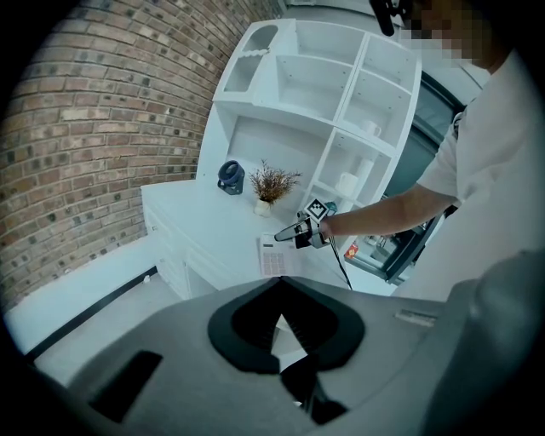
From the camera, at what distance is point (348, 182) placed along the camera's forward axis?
523 millimetres

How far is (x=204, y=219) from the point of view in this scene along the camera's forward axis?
47.2 centimetres

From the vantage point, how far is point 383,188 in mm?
436

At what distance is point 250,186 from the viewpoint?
908 millimetres

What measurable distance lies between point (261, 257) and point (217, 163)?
31.87 inches

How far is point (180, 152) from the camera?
2.243ft

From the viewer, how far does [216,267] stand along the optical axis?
0.363 metres

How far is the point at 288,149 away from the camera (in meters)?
0.776

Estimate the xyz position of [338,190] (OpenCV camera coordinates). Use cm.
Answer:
(29.8, -13.0, 55.1)

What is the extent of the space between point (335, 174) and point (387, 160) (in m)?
0.334

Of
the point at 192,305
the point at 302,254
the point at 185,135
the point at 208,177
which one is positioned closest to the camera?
the point at 192,305

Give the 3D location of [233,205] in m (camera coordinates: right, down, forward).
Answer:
(-0.210, -0.067, 0.651)

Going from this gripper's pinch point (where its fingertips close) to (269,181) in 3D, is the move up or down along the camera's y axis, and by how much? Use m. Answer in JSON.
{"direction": "up", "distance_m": 0.222}

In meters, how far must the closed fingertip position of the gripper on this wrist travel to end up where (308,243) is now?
0.341

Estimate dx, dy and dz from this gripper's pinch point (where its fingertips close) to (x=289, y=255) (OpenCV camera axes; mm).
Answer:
(42, 71, 302)

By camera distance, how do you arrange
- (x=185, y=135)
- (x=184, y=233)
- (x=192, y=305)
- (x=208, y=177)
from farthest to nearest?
(x=208, y=177) → (x=185, y=135) → (x=184, y=233) → (x=192, y=305)

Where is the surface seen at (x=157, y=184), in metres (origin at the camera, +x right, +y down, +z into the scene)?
(-0.640, -0.187, 0.548)

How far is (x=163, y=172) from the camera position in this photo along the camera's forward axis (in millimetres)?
637

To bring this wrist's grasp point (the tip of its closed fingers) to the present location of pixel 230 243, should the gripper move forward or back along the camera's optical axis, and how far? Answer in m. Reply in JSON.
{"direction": "forward", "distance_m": 0.302}

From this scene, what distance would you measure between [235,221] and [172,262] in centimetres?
40.1

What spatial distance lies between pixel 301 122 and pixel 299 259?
65.4 cm

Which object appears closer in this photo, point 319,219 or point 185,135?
point 319,219

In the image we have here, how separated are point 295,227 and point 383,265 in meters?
1.693

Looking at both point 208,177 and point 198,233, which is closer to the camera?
point 198,233

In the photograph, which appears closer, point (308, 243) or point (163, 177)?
point (308, 243)

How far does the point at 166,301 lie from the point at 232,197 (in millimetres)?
902

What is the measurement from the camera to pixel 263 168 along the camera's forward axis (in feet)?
2.871
